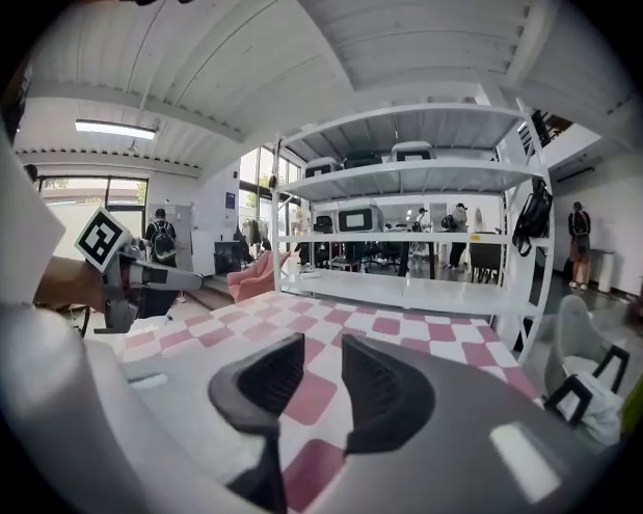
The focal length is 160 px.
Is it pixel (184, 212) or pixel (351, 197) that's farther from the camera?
pixel (184, 212)
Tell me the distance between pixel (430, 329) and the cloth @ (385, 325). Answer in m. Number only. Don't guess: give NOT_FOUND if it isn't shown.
0.12
